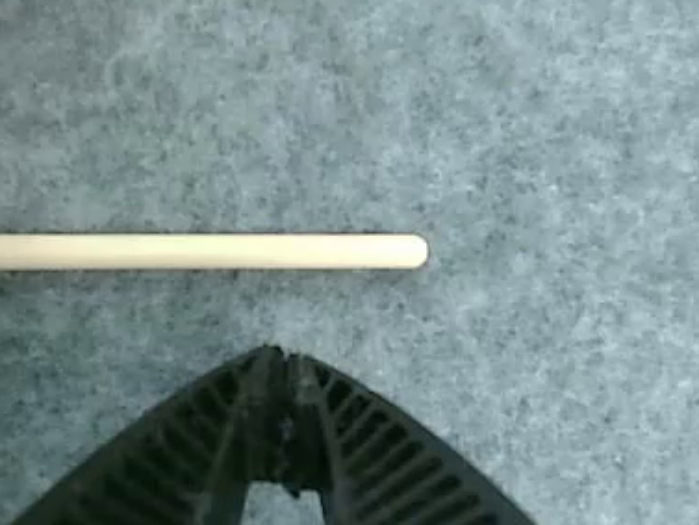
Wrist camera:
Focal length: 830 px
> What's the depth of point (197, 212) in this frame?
5.5 in
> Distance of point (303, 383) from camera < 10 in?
yes
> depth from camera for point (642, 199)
5.8 in
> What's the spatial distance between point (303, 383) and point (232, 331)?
1.1 in
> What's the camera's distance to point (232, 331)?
5.5 in
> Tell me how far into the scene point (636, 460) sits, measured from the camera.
5.6 in
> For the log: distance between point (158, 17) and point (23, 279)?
2.0 in
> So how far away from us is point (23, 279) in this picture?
5.4 in
